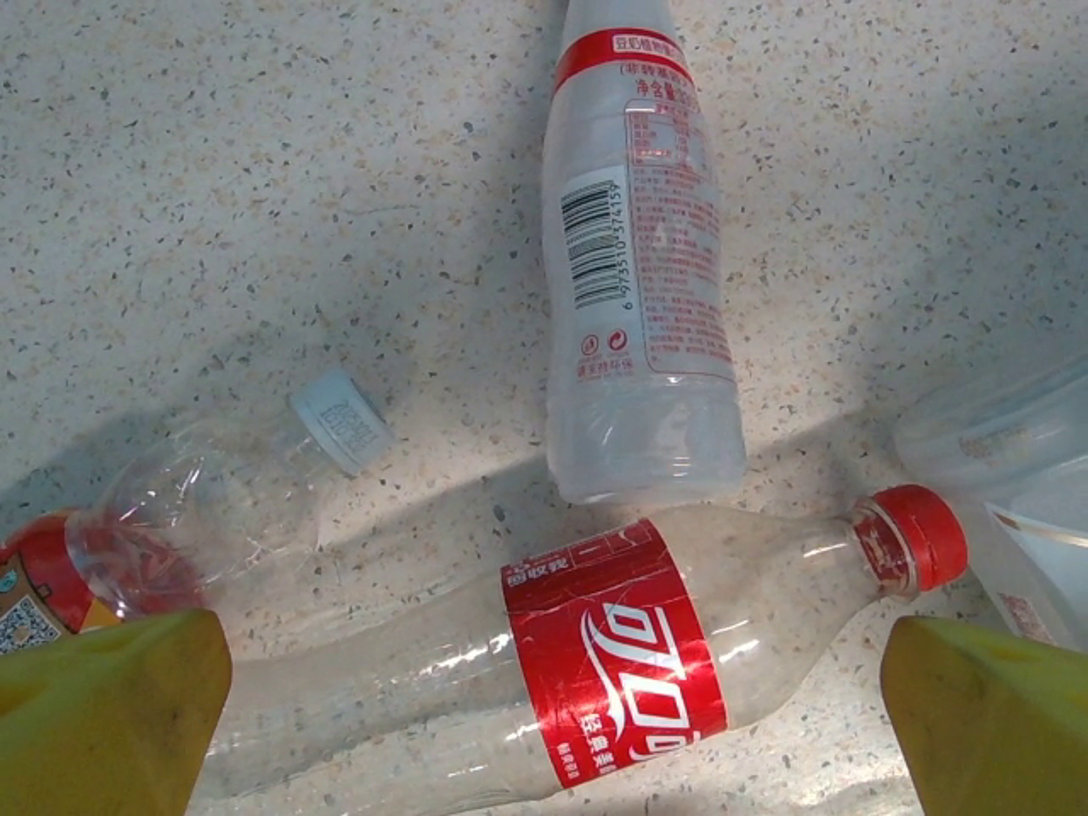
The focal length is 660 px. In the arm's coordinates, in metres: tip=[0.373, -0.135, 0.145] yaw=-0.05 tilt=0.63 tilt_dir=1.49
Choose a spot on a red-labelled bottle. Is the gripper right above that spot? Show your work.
Red-labelled bottle: pixel (612, 653)
Where the gripper would land: (548, 589)
Offset right in the picture ≈ 0.016 m
Offset up in the picture ≈ -0.014 m
Picture right, in the arm's axes = (cos(yaw), sin(yaw)) = (cos(-0.05), sin(-0.05)) = (0.999, -0.050)
Picture up, in the arm's axes = (-sin(yaw), cos(yaw)) = (0.050, 0.999)
Move = offset right × picture right + offset up × picture up = 0.016 × (0.999, -0.050) + (-0.014) × (0.050, 0.999) = (0.015, -0.015) m
Target = tip + move = (0.373, -0.135) + (0.015, -0.015) = (0.388, -0.150) m
Distance to move = √(0.015² + (-0.015)²) = 0.021 m
Lined up (within 0.02 m)? 0.021 ≥ 0.02, so no
